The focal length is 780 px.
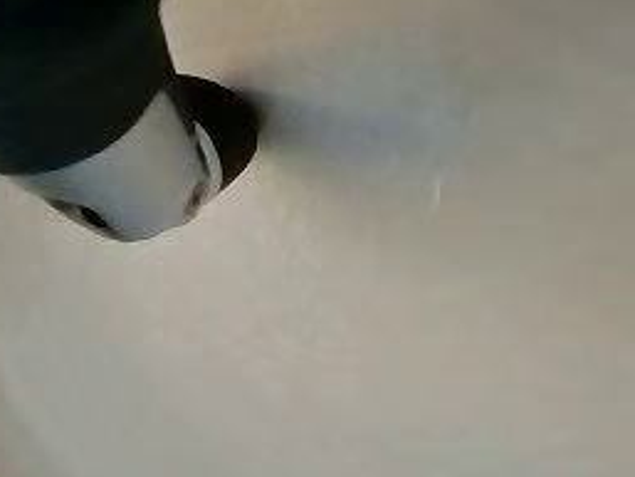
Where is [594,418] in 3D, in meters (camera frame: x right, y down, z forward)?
(0.040, 0.026, 0.118)

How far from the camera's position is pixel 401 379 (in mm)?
137

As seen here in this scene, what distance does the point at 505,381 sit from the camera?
0.124 metres

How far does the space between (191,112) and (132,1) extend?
0.138 feet

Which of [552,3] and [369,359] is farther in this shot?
[369,359]

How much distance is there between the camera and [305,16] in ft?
0.349

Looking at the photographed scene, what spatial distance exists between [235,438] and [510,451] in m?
0.062

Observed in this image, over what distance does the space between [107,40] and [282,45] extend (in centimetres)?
4.8

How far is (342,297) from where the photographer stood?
0.442 feet

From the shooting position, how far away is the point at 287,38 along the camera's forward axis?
11.0 cm

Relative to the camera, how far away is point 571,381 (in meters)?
0.118

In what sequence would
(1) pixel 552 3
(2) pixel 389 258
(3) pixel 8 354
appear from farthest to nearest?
(3) pixel 8 354, (2) pixel 389 258, (1) pixel 552 3

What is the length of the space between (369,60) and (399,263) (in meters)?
0.034

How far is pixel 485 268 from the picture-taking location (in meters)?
0.116

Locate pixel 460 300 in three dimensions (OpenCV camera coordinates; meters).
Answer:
(0.022, 0.009, 0.122)

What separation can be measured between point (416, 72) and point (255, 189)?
0.124 feet

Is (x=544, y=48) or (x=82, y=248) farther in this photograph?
(x=82, y=248)

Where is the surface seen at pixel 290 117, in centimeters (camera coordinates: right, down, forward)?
(-0.4, -1.9, 11.9)

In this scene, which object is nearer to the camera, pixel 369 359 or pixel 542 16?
pixel 542 16

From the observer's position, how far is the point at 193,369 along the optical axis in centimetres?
16.4

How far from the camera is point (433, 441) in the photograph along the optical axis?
0.140 meters

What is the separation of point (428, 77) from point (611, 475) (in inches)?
2.58

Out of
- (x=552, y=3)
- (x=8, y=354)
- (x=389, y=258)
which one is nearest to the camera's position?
(x=552, y=3)
